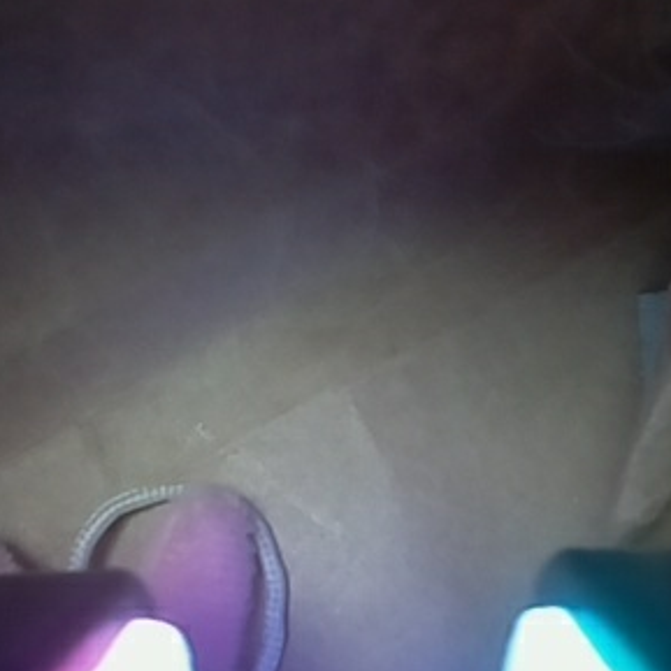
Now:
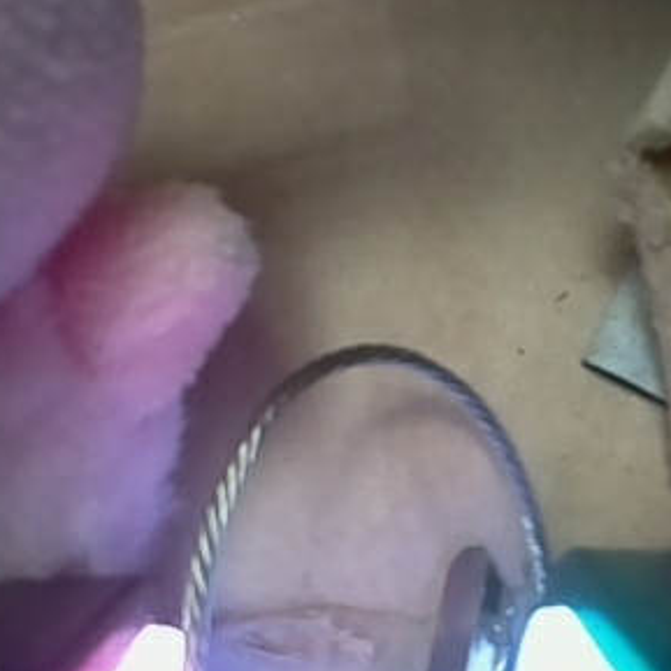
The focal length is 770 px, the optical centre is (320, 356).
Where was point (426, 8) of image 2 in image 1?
[388, 397]
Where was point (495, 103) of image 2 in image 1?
[475, 470]
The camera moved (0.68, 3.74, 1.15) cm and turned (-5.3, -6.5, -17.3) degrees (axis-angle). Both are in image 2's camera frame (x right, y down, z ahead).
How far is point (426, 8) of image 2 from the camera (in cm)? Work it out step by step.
Same point in image 1: (388, 397)
Lens distortion: small
With the camera's turn undone = (388, 397) rotated by (5.3, 6.5, 17.3) degrees = (471, 359)
Disparity in y = 359 - 8 = 351 px
Pixels from centre = 359 - 356 = 3 px
Depth = (focal length * move down - pixels from centre * move ahead) / disparity = (770 * 3.74 - 3 * 1.15) / 351 = (2879.8 - 3.45) / 351 = 2876.35 / 351 = 8.2 cm
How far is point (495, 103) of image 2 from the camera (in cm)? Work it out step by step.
Same point in image 1: (475, 470)
Lens distortion: small
With the camera's turn undone = (475, 470) rotated by (5.3, 6.5, 17.3) degrees = (533, 456)
Disparity in y = 456 - 103 = 353 px
Pixels from centre = 456 - 356 = 100 px
Depth = (focal length * move down - pixels from centre * move ahead) / disparity = (770 * 3.74 - 100 * 1.15) / 353 = (2879.8 - 115) / 353 = 2764.8 / 353 = 7.8 cm
